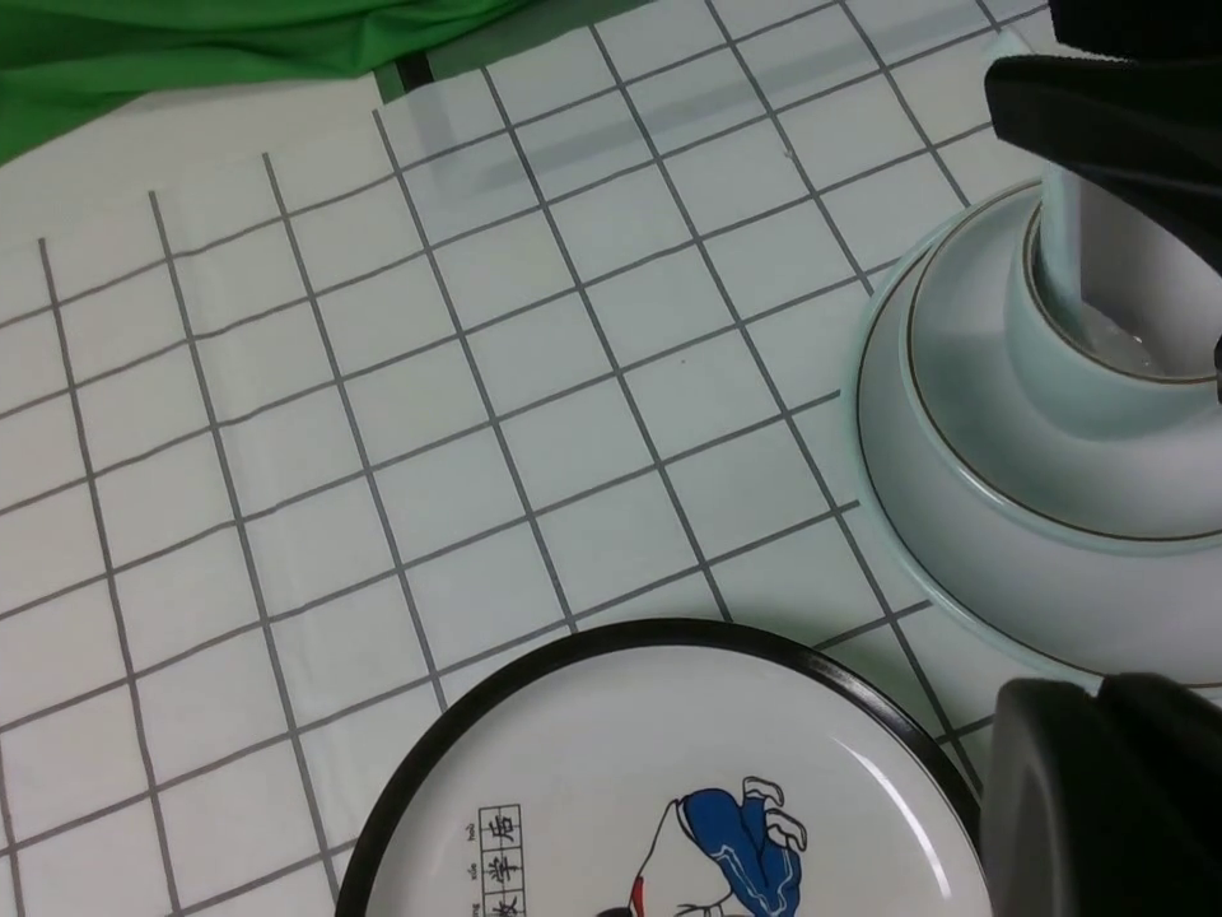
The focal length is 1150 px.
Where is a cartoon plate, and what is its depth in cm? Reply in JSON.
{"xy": [675, 772], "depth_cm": 34.6}
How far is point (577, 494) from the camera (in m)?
0.394
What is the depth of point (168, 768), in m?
0.369
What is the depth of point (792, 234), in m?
0.428
